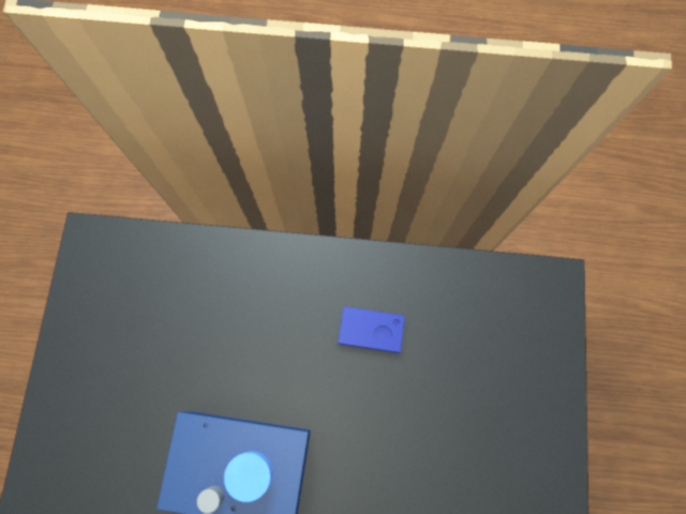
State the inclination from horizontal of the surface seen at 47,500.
Around 0 deg
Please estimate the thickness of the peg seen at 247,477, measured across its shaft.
Around 2 inches
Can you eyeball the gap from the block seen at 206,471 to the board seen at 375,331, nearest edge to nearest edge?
Around 5 inches
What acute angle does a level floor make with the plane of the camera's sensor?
Around 15 deg
